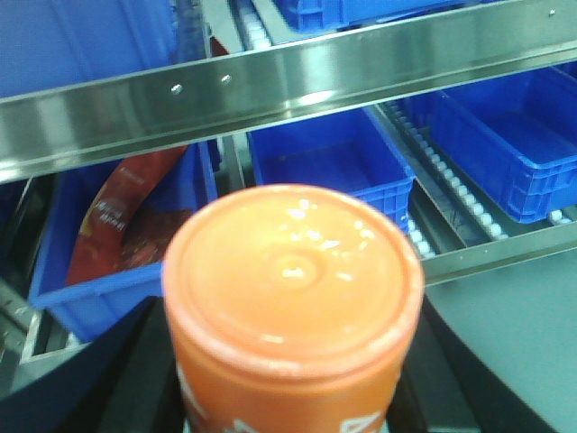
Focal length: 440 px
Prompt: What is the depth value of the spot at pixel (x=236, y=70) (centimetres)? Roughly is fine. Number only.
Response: 50

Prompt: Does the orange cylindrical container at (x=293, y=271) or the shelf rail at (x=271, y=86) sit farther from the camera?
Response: shelf rail

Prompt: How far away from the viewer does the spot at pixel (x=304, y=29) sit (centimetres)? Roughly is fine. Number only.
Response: 61

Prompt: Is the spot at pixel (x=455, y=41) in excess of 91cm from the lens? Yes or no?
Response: no

